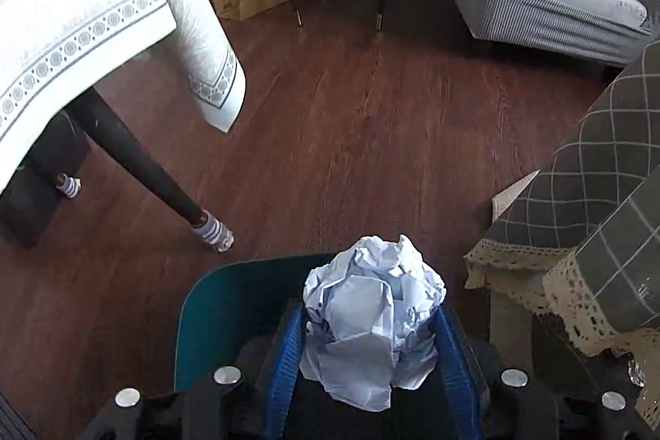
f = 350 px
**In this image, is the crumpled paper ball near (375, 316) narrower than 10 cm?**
yes

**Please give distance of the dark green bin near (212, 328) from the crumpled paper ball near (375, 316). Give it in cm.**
around 26.1 cm

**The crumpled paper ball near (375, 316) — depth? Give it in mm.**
around 102 mm

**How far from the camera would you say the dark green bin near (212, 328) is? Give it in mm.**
around 302 mm

